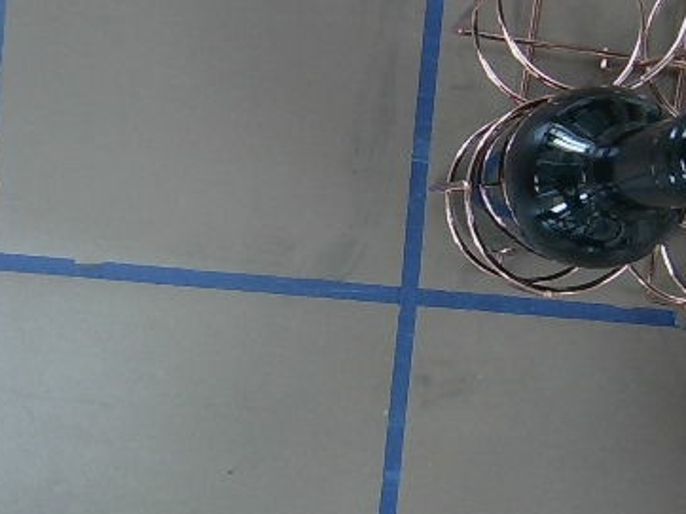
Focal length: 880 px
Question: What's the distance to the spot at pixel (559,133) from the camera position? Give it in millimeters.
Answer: 336mm

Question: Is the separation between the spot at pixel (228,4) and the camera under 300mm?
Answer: Nope

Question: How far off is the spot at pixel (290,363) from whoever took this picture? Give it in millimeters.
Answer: 503mm

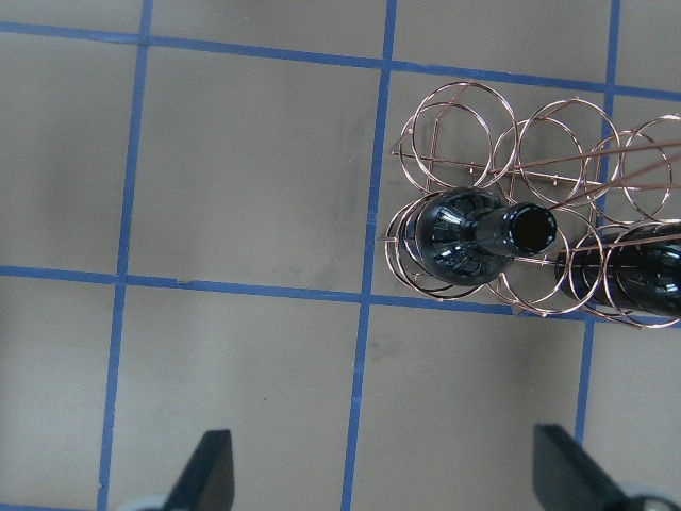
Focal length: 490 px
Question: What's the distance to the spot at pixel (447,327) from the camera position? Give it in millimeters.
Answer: 511mm

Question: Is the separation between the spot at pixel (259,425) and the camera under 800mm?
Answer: Yep

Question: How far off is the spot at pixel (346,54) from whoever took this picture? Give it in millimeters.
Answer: 501mm

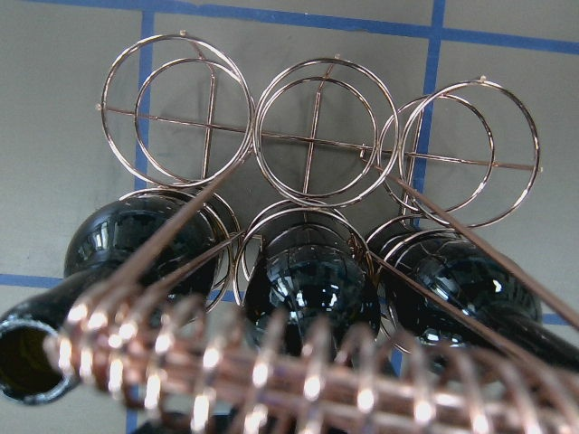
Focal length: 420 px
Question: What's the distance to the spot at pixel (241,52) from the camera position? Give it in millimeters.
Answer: 345mm

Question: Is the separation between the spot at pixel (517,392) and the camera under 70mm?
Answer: Nope

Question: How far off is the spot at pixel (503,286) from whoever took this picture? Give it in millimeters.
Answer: 197mm

